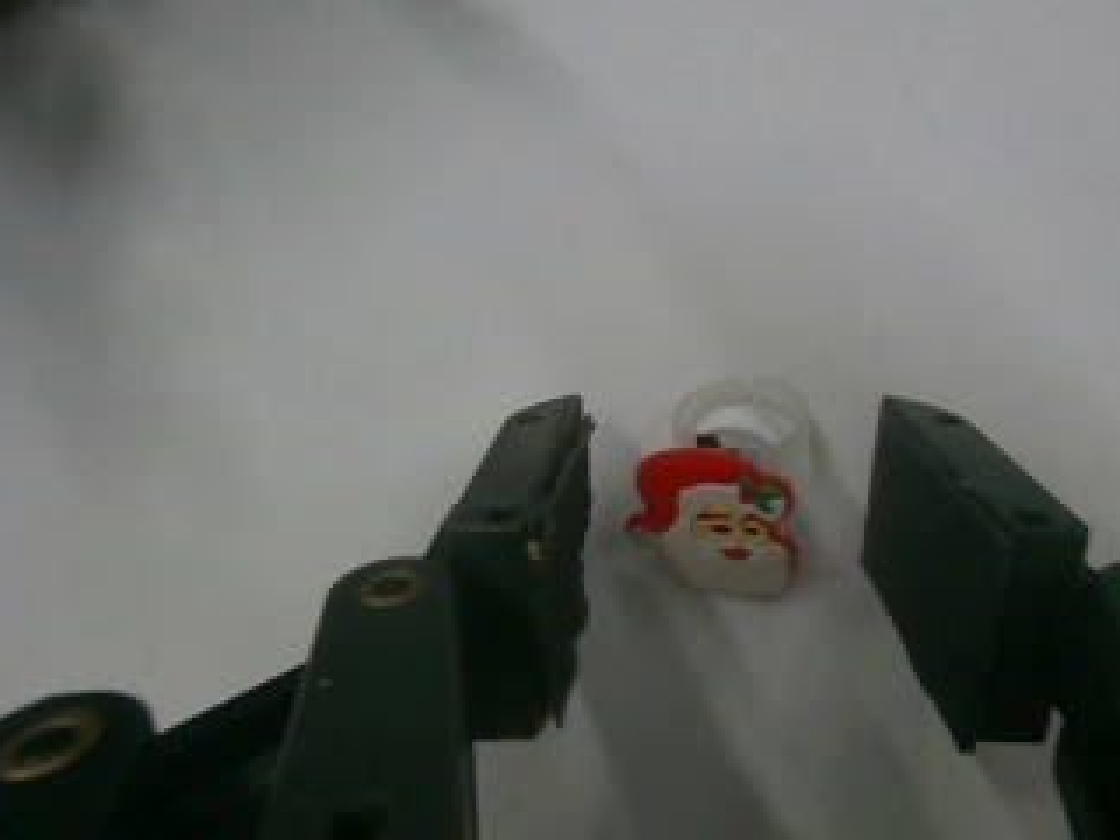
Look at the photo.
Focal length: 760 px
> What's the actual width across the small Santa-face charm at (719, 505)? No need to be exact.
2 centimeters.
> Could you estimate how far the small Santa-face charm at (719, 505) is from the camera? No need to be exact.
9 centimeters.
